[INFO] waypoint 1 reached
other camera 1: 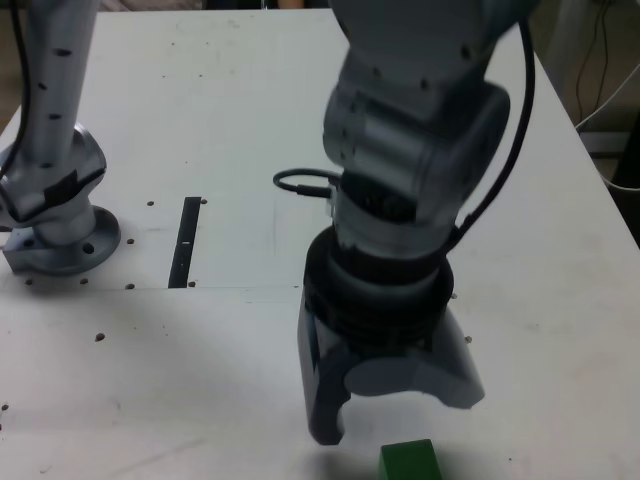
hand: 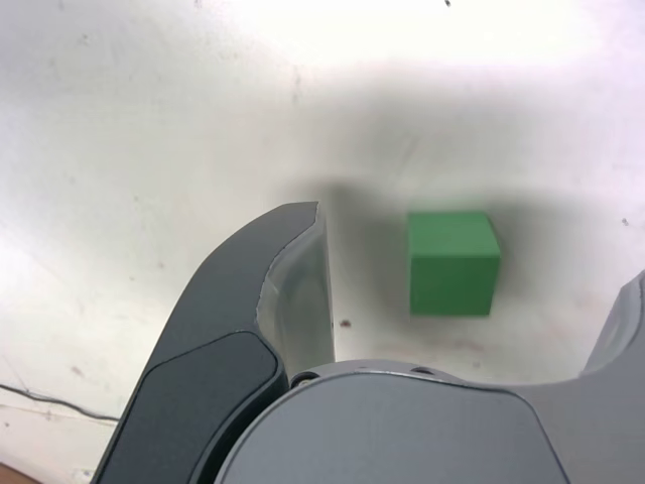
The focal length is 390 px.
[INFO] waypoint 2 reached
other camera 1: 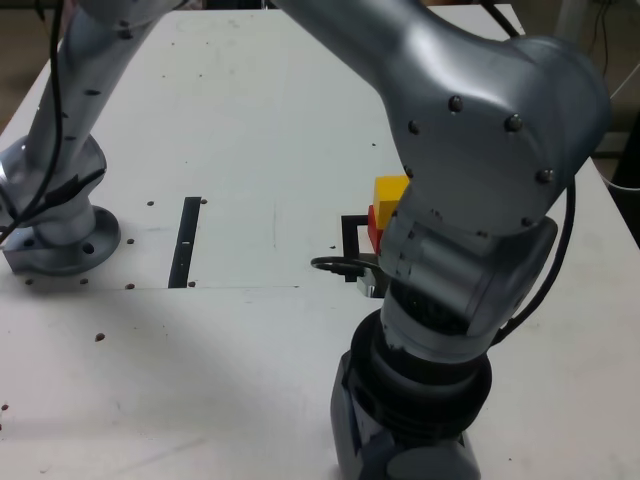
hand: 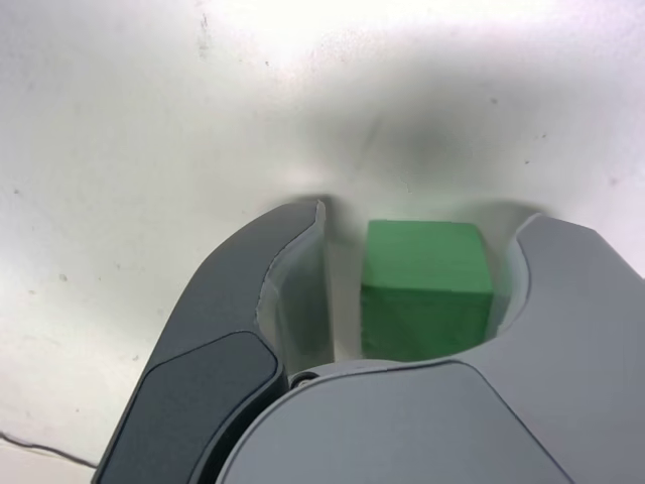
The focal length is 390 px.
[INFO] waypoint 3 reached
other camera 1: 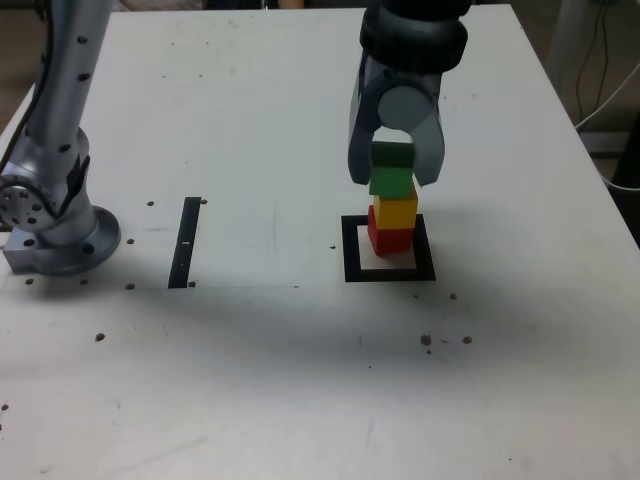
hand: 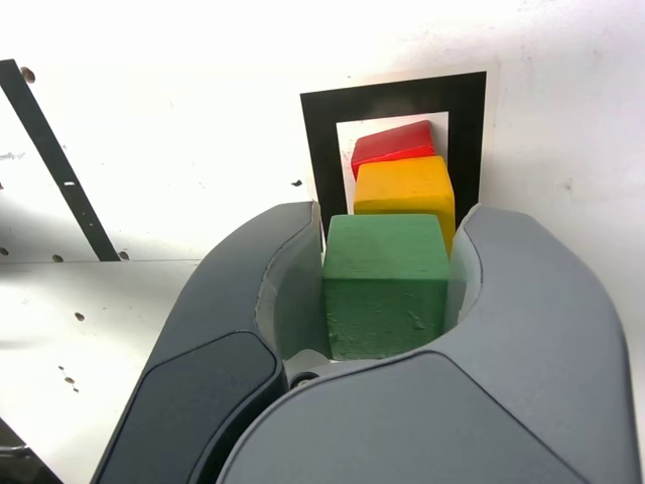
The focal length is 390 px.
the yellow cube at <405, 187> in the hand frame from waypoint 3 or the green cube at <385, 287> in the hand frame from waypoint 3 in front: The green cube.
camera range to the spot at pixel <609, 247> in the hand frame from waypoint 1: 0.21 metres.
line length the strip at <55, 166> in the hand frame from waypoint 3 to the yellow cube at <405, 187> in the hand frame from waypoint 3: 0.25 metres.
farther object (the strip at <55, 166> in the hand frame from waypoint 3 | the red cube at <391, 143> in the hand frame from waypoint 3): The strip.
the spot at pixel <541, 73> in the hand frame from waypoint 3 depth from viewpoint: 0.19 metres.
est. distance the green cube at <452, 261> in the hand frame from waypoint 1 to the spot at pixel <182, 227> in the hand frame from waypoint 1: 0.16 metres.
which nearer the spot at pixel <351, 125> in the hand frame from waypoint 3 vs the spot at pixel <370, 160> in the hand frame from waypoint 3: The spot at pixel <370, 160> in the hand frame from waypoint 3.
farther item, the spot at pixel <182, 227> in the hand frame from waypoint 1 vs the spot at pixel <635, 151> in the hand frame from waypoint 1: The spot at pixel <182, 227> in the hand frame from waypoint 1.
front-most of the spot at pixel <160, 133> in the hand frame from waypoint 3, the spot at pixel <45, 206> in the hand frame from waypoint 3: The spot at pixel <160, 133> in the hand frame from waypoint 3.
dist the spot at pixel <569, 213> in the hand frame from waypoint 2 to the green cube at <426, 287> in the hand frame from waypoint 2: 0.07 metres.
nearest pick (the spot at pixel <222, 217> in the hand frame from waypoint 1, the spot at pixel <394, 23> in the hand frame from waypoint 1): The spot at pixel <394, 23> in the hand frame from waypoint 1.
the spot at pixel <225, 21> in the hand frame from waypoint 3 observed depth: 0.20 metres.
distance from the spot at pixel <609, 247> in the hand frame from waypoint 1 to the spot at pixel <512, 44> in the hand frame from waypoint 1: 0.12 metres.
